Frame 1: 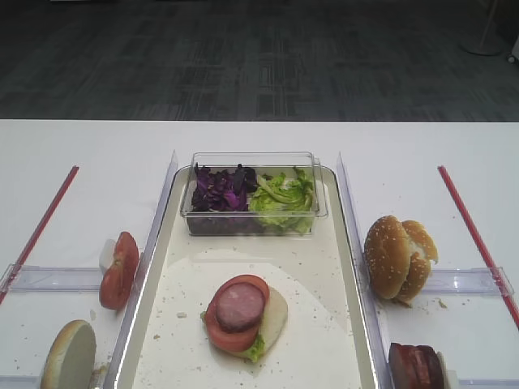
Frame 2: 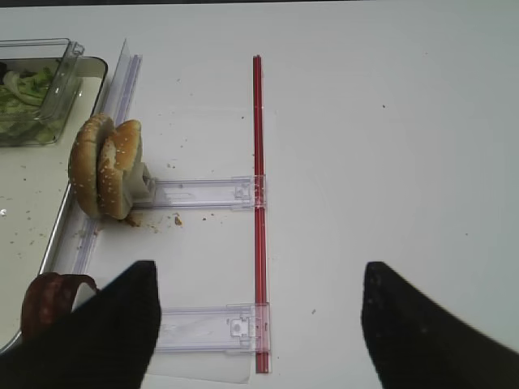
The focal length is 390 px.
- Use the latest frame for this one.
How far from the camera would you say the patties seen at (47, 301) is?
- The patties seen at (47, 301) sits about 27.7 cm away.
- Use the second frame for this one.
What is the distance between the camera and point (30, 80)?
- I'd say 49.1 cm.
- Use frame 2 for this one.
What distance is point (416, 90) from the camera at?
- Close to 50.0 cm.
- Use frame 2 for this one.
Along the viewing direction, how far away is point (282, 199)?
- About 40.4 cm.
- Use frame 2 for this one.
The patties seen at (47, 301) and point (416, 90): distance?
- About 45.4 cm apart.
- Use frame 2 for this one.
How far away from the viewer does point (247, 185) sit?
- Looks like 41.2 cm.
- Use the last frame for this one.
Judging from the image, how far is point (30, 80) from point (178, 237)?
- Around 29.4 cm.
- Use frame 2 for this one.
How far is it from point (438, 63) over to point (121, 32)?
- Approximately 44.6 cm.
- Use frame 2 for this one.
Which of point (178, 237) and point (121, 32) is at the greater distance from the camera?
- Point (121, 32) is deeper.
